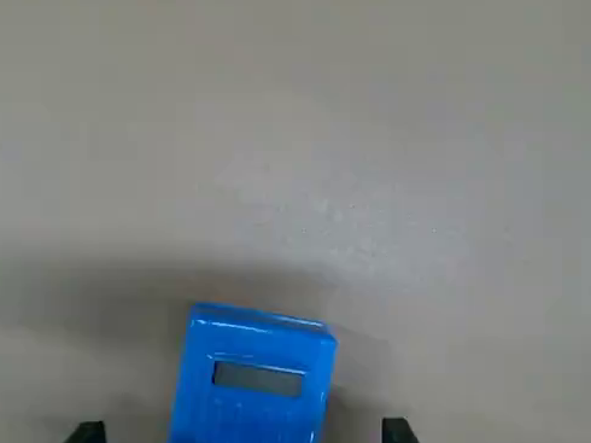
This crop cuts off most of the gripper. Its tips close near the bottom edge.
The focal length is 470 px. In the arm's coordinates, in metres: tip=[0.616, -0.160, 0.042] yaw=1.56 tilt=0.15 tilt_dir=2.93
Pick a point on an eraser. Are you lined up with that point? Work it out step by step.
Eraser: pixel (246, 421)
Where the gripper would land: (248, 419)
Offset right in the image ≈ -0.001 m
Offset up in the image ≈ 0.000 m
Image right, in the arm's axes = (cos(yaw), sin(yaw)) = (cos(1.56), sin(1.56)) = (0.011, 1.000)
Image up, in the arm's axes = (-sin(yaw), cos(yaw)) = (-1.000, 0.011)
Move = offset right * image right + offset up * image up = -0.001 * (0.011, 1.000) + 0.000 * (-1.000, 0.011) = (0.000, -0.001) m
Goal = tip + move = (0.616, -0.160) + (0.000, -0.001) = (0.616, -0.161) m
Length of the move = sqrt(0.000^2 + (-0.001)^2) = 0.001 m
Lined up (within 0.02 m)? 0.001 < 0.02, so yes
